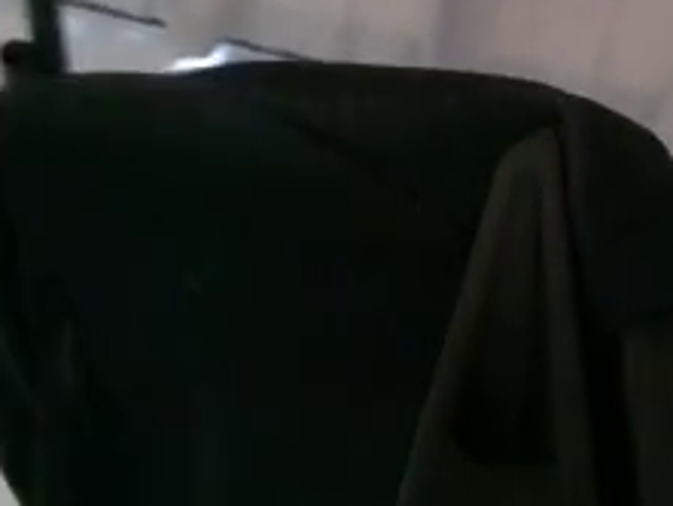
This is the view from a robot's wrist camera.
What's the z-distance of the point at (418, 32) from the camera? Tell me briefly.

Maybe 1.58 m.

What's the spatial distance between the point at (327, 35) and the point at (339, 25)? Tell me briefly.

~0.03 m

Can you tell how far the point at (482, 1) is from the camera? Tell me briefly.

Its depth is about 1.48 m.

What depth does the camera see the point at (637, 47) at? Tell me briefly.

1.50 m, roughly.

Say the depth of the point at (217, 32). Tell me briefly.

Close to 1.64 m.

